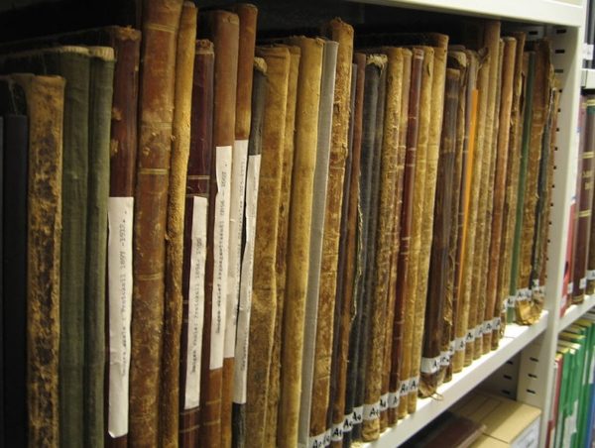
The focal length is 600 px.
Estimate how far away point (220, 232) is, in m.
0.493
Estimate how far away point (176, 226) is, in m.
0.463
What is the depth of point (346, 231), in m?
0.625
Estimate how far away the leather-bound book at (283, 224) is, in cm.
55.9
